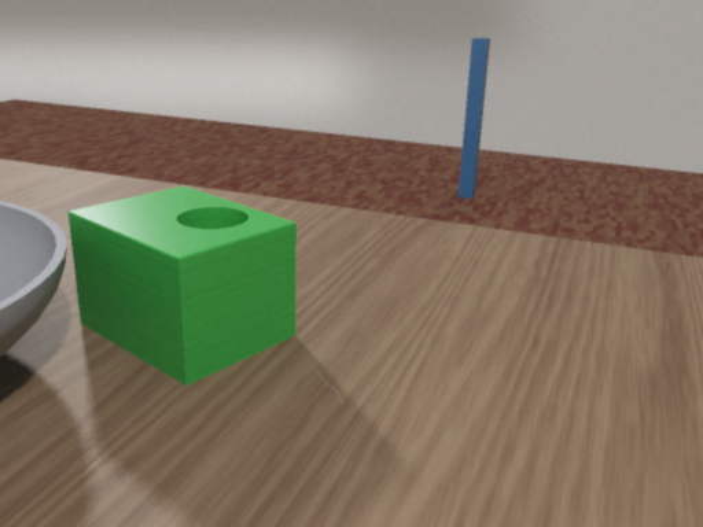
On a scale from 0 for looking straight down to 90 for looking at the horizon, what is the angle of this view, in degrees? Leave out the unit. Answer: 68
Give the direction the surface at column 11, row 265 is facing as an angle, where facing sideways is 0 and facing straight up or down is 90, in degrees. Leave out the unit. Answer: 43
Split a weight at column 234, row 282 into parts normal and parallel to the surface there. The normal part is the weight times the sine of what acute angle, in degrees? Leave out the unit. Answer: 0
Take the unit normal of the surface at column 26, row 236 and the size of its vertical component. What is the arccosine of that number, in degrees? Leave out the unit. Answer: 68
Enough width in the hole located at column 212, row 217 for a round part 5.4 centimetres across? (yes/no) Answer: No
